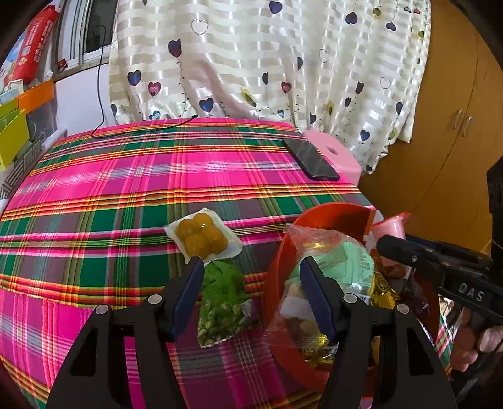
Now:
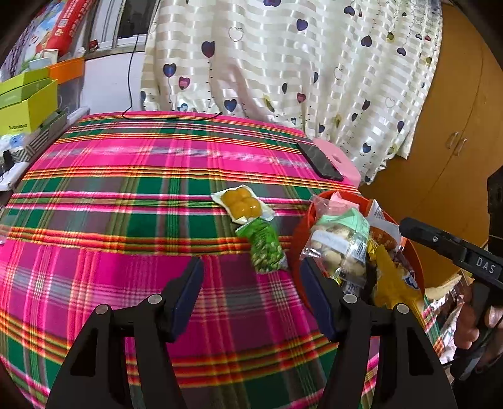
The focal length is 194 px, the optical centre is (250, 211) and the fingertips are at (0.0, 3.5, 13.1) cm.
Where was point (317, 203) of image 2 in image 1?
[294, 235]
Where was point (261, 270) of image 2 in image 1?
[208, 341]
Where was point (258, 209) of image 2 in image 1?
[220, 241]
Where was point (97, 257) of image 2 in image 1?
[56, 310]
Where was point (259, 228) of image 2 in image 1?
[209, 280]
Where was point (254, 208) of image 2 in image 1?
[214, 240]
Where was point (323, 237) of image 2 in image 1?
[295, 306]
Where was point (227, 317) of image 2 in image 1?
[181, 382]
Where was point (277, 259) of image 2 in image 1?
[234, 322]
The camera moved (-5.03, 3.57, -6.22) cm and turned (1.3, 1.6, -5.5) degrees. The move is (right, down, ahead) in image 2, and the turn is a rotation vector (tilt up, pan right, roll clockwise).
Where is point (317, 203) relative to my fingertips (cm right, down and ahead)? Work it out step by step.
In image 1: (294, 235)
Lens distortion: small
Without the rotation = (294, 235) rotated by (-1.3, -1.6, 5.5) degrees = (286, 243)
Parallax in y = 243 - 203 = 40 px
Pixels from centre = 243 - 211 = 32 px
Depth = (focal length * move down - pixels from centre * move ahead) / parallax = (194 * 3.57 - 32 * (-6.22)) / 40 = (692.58 - (-199.04)) / 40 = 891.62 / 40 = 22.3 cm
Right of the camera: about 8.1 cm
Down from the camera: about -1.0 cm
Offset = (right, down, depth) - fingertips = (8.1, -1.0, 22.3) - (0.0, 3.5, 13.1) = (8.1, -4.5, 9.2) cm
Would closing now pinch that exact spot? no
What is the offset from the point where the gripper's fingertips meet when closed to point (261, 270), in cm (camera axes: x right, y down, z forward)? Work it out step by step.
In image 1: (208, 341)
Lens distortion: too large to triangulate
Depth by eye: about 16.8 cm
Right of the camera: about 1.0 cm
Down from the camera: about 5.3 cm
Offset = (right, down, depth) - fingertips = (1.0, 5.3, 16.8) - (0.0, 3.5, 13.1) = (1.0, 1.8, 3.7) cm
Would closing now pinch that exact spot? no
